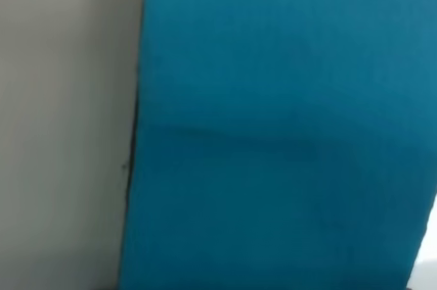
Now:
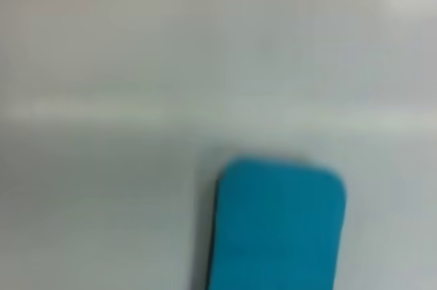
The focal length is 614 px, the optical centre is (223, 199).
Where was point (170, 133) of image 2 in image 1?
out of view
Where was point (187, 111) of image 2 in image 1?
out of view
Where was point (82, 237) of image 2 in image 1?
out of view
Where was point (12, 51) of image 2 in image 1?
out of view
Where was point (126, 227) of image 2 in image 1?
out of view
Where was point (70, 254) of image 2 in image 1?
out of view
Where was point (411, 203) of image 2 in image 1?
out of view
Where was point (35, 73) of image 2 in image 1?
out of view
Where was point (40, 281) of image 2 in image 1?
out of view
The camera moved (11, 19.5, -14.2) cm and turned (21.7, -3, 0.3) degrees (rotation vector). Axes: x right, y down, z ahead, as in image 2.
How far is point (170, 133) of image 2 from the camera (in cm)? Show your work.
In image 1: out of view, so can't triangulate
Depth ~ 23.9 cm
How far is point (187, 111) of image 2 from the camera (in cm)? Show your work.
In image 1: out of view, so can't triangulate
Depth ~ 23.8 cm
